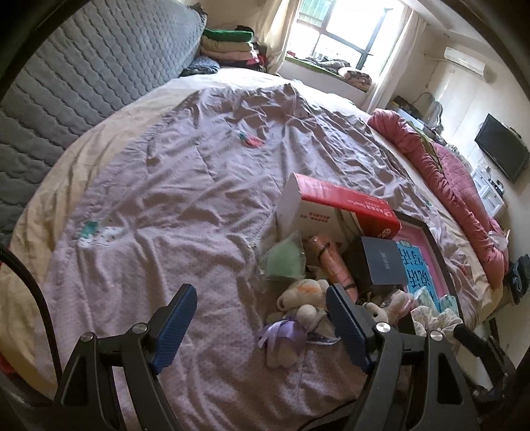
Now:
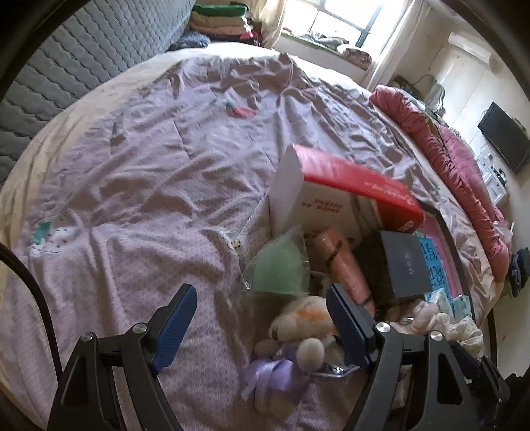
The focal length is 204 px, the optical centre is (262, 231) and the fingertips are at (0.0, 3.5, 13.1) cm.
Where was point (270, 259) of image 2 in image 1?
[277, 255]
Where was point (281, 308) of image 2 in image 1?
[286, 288]
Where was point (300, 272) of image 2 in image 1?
[299, 262]
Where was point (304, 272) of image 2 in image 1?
[301, 262]
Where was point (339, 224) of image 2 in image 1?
[329, 231]
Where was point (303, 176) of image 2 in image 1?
[301, 196]
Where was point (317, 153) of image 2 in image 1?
[312, 179]
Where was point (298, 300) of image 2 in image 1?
[298, 281]
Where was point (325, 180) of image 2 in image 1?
[317, 199]
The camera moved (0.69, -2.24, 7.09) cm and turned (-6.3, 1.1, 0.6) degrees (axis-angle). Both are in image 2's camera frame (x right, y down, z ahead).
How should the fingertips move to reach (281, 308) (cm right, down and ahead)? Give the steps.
Match in image 1: (286, 288)
Lens distortion: small
Without the rotation = (286, 288) rotated by (6.3, -1.1, -0.6) degrees = (282, 264)
Shift in y = 264 - 308 = -44 px
Pixels from centre = 264 - 231 = 33 px
Depth = (focal length * move down - pixels from centre * move ahead) / shift = (204 * (-2.24) - 33 * 7.09) / (-44) = (-456.96 - 233.97) / (-44) = -690.93 / (-44) = 15.7 cm
Right of the camera ≈ 1.5 cm
Down from the camera ≈ 6.3 cm
From the fingertips = (right, down, depth) - fingertips = (1.5, 6.3, 15.7) - (0.0, 3.5, 13.1) = (1.5, 2.8, 2.6) cm
Between the fingers? no
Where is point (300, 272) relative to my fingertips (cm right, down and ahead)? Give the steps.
Match in image 1: (299, 262)
Lens distortion: small
Without the rotation = (299, 262) rotated by (6.3, -1.1, -0.6) degrees = (295, 239)
Shift in y = 239 - 272 = -33 px
Pixels from centre = 239 - 231 = 8 px
Depth = (focal length * move down - pixels from centre * move ahead) / shift = (204 * (-2.24) - 8 * 7.09) / (-33) = (-456.96 - 56.72) / (-33) = -513.68 / (-33) = 15.6 cm
Right of the camera = (x - centre x) * depth / focal length = (300 - 262) * 15.6 / 204 = 2.9 cm
Down from the camera = (y - centre y) * depth / focal length = (272 - 231) * 15.6 / 204 = 3.1 cm
From the fingertips = (right, down, depth) - fingertips = (2.9, 3.1, 15.6) - (0.0, 3.5, 13.1) = (2.9, -0.4, 2.5) cm
Between the fingers? no
